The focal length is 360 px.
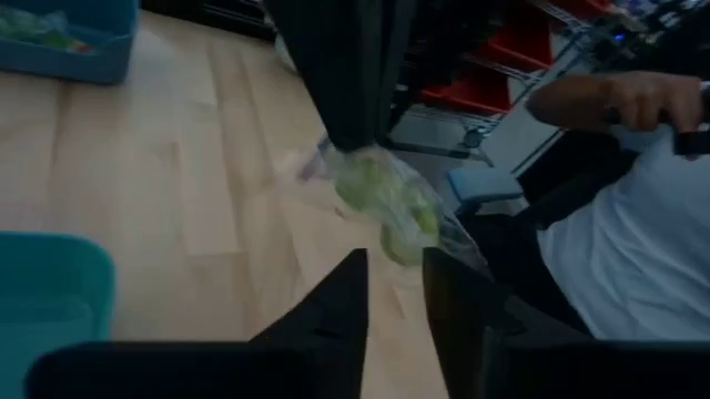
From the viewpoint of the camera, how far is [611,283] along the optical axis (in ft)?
1.949

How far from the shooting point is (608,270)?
1.981 feet

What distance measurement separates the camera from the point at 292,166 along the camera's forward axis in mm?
398

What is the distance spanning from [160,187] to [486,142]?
2446mm

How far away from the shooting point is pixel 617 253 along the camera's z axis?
1.968ft

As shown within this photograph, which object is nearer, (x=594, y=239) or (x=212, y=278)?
(x=212, y=278)

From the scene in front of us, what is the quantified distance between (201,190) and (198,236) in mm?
50

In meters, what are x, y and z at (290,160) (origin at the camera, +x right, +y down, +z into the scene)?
(-0.076, -0.048, 0.404)

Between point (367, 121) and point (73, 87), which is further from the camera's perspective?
point (73, 87)

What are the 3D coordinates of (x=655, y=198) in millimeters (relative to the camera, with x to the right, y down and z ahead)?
(463, -6, 553)

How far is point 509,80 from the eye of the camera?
210.2 centimetres

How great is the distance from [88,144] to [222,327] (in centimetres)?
19.6

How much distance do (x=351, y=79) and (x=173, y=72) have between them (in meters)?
0.379

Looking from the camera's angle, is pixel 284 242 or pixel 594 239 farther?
pixel 594 239

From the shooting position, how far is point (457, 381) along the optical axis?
0.255 feet

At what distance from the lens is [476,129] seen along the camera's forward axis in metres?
2.371

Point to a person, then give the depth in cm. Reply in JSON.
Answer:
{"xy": [627, 223], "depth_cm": 59.5}

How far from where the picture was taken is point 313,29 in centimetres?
10.2
